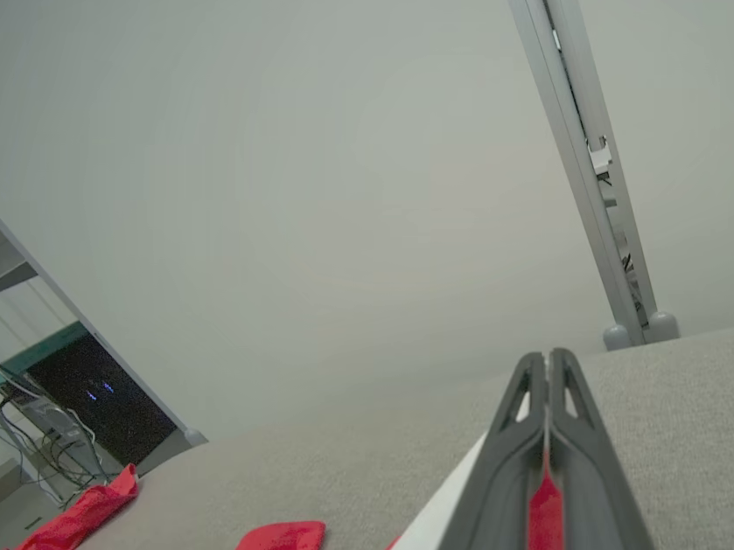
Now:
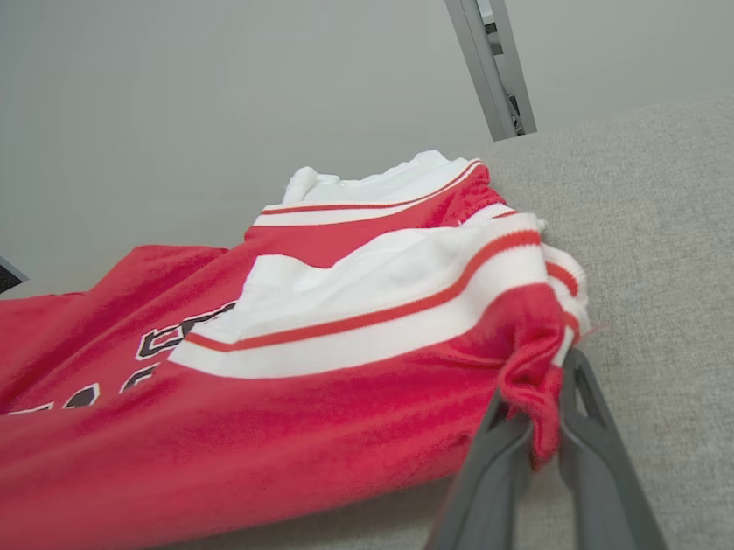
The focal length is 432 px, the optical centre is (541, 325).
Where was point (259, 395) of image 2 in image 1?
out of view
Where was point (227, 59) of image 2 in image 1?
[382, 246]
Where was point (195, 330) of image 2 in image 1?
out of view
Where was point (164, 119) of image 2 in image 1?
[323, 294]
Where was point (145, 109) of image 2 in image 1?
[308, 286]
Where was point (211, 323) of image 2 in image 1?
out of view
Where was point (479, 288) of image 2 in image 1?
out of view
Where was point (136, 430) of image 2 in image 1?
out of view
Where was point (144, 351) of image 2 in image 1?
out of view
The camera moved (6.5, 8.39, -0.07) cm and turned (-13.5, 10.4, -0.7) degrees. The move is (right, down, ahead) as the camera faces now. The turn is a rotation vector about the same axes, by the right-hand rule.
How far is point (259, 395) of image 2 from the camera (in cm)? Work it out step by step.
In image 1: out of view, so can't triangulate
Depth ≈ 15.6 cm
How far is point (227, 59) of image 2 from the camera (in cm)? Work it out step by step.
In image 1: (382, 246)
Lens distortion: too large to triangulate
Depth ≈ 54.7 cm
